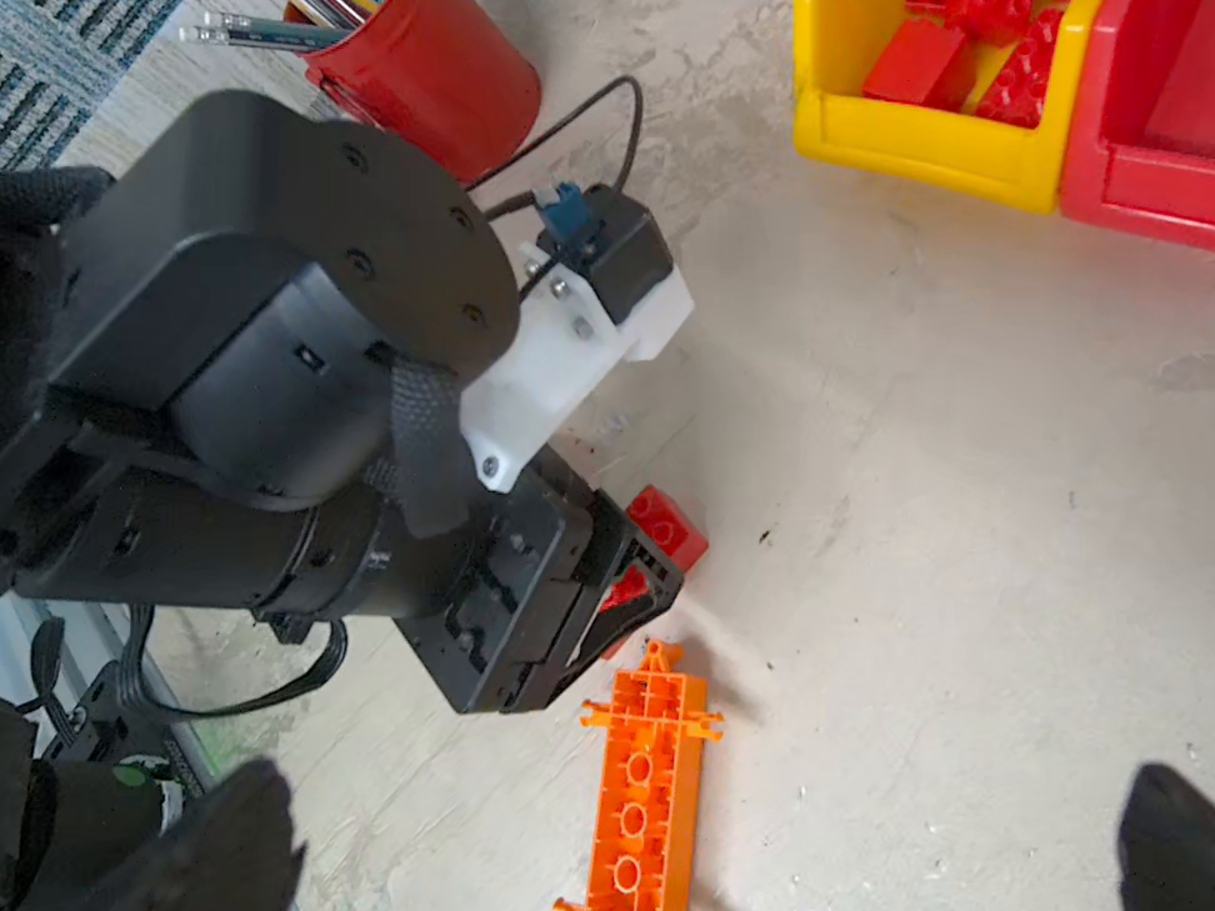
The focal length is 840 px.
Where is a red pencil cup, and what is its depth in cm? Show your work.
Position in the image: (433, 71)
Edge pixels: (377, 12), (522, 140)
Size in the image = sqrt((522 - 377)**2 + (140 - 12)**2) = 193 px
Physical size ~ 10.8 cm
Depth = focal length * physical size / size in the image = 840 * 10.8 / 193 = 47.0 cm
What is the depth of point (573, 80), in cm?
52.7
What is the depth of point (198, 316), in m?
0.153
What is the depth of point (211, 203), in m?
0.144
